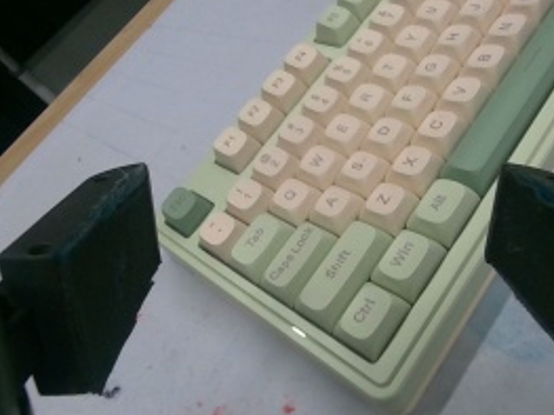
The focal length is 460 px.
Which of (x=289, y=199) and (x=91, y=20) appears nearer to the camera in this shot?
(x=289, y=199)

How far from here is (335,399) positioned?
0.545 ft

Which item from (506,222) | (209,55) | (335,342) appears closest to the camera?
(506,222)

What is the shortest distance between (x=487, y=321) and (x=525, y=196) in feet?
0.28

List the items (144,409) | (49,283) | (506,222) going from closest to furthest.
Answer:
(49,283) < (506,222) < (144,409)

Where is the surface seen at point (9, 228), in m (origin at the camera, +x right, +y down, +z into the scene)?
(-0.199, 0.016, 0.346)

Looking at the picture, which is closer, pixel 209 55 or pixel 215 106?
pixel 215 106

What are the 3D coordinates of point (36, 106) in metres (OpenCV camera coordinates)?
(-0.805, -0.339, 1.572)

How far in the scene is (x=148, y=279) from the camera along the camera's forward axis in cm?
10.0

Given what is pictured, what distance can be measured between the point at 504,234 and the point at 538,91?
0.338 feet

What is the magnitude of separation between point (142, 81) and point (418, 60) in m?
0.25

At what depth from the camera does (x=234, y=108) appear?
0.981 feet

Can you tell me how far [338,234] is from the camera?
17.5 centimetres

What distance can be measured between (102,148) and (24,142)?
0.523ft

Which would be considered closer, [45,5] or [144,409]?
[144,409]

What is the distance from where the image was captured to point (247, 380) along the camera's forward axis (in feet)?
0.61

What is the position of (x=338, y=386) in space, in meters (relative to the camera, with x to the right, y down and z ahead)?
(0.023, 0.067, 0.168)

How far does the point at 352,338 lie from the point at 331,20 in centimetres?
16.4

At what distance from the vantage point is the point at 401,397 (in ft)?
0.46

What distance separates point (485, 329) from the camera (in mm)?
155

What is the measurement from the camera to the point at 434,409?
0.15 metres

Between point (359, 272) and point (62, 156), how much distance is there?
297 mm

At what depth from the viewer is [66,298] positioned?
71mm
